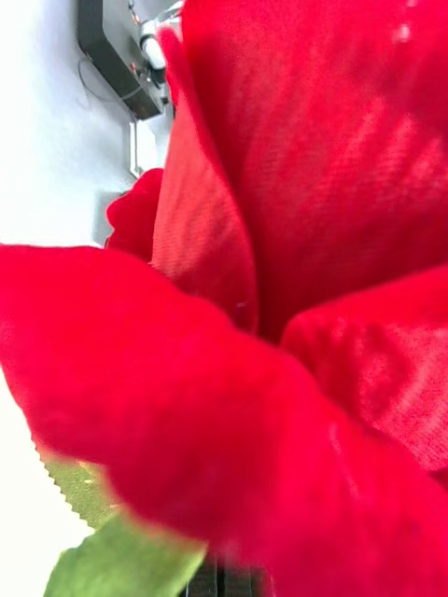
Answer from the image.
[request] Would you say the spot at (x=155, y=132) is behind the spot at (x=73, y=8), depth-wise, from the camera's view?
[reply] Yes
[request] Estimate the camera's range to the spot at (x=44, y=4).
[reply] 189cm
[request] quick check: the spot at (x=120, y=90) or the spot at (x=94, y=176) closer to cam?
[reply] The spot at (x=94, y=176)
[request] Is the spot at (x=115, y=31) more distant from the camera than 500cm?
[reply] No
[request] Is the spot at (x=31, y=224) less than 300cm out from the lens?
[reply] Yes
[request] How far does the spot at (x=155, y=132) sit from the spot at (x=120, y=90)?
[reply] 59cm
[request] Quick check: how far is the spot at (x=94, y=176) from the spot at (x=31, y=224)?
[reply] 61cm
